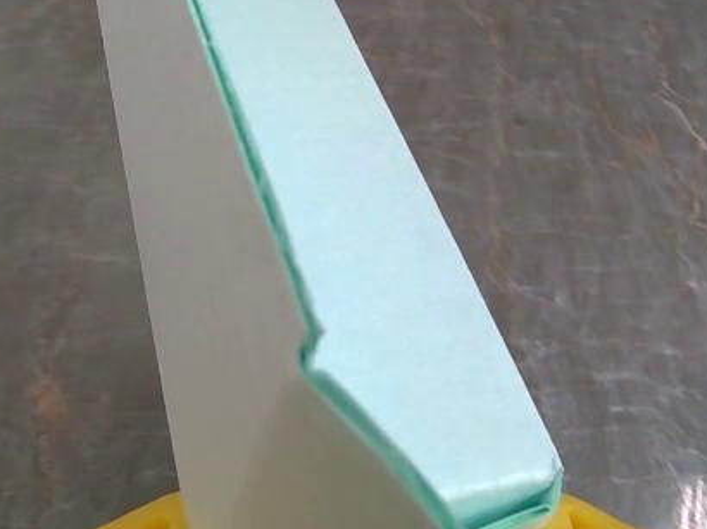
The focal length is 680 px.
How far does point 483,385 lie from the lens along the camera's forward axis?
0.076m

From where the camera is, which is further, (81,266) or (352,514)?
(81,266)

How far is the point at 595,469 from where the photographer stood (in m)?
0.239

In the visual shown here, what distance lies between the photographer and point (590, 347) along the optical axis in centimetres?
26.5

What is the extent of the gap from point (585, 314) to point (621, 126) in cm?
11.0

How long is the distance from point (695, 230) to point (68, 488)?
0.897ft

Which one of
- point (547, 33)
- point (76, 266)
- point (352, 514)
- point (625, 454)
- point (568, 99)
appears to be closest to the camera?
point (352, 514)

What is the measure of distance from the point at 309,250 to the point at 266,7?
6.4cm

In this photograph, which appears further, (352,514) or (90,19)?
(90,19)

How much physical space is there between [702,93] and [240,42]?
30.7cm

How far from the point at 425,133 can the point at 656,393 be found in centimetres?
15.2

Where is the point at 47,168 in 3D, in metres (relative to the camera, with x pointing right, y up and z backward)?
(-0.135, 0.042, -0.298)

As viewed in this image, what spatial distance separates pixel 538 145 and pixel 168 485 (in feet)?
0.720

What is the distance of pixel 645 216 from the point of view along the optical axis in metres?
0.301

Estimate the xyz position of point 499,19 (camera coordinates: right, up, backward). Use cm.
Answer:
(7.8, 13.1, -36.7)

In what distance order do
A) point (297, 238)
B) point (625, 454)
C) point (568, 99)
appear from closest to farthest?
point (297, 238)
point (625, 454)
point (568, 99)

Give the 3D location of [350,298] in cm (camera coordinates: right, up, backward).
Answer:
(0.0, -0.4, -7.9)

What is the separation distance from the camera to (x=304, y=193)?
0.091 m

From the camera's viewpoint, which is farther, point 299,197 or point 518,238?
point 518,238

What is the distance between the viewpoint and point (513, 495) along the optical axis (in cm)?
6.9

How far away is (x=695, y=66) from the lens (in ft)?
1.169

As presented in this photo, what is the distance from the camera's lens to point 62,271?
27.0 cm

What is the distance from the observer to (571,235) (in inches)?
11.55
